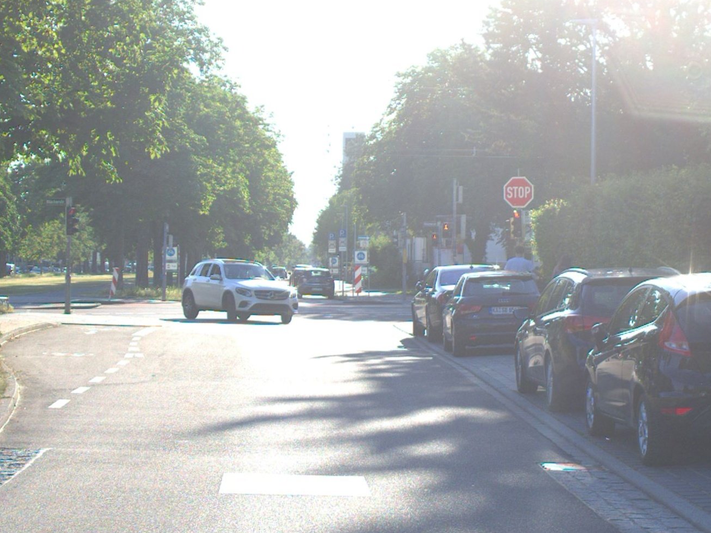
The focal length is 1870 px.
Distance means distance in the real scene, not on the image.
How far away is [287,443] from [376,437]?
1071mm

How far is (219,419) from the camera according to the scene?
1875 cm

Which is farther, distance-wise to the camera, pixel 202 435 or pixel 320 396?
pixel 320 396

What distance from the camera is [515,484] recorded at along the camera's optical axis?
13715 mm

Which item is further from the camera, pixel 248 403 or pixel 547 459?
pixel 248 403

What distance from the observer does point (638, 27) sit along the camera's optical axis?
49.3 m

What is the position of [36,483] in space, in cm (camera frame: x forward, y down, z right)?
(1283, 148, -219)

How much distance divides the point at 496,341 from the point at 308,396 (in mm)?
9466

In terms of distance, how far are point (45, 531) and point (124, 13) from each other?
3468cm

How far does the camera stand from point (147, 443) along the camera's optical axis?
1610 centimetres

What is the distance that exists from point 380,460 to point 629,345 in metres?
2.45

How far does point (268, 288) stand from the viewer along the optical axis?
163 feet

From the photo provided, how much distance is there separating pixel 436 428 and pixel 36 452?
15.0ft

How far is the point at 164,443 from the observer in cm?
1621

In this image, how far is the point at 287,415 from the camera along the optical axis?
19.1 metres

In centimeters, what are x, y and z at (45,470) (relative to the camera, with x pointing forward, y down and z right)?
(1377, 149, -229)

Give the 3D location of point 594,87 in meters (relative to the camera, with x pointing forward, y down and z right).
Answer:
(50.03, -4.75, 6.38)

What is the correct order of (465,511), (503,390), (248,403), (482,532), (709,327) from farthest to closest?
(503,390)
(248,403)
(709,327)
(465,511)
(482,532)

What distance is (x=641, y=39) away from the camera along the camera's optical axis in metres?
50.2

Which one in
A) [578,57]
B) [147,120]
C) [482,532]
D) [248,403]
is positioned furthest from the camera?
[578,57]

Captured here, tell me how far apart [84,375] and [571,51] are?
2665 cm

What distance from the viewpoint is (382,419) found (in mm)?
19133

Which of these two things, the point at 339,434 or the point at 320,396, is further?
the point at 320,396
